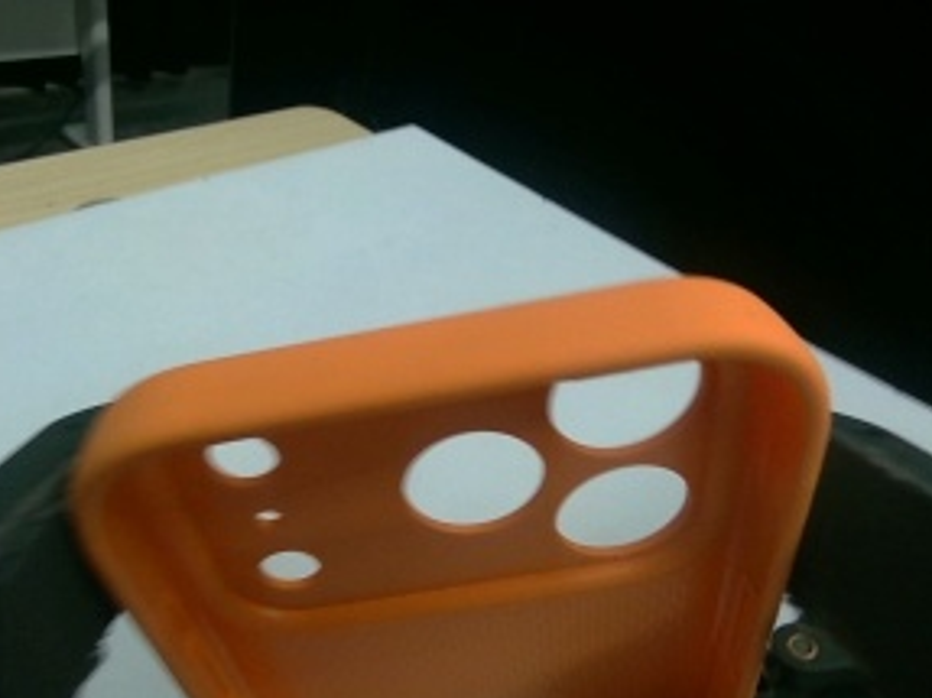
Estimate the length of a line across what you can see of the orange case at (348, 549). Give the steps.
Actual size: about 7.4 cm
Edge pixels: (102, 571), (804, 511)
Size in the image = sqrt((804 - 102)^2 + (571 - 511)^2) = 705 px
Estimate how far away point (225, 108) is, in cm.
216.5
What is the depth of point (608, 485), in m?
0.30
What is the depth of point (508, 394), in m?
0.07
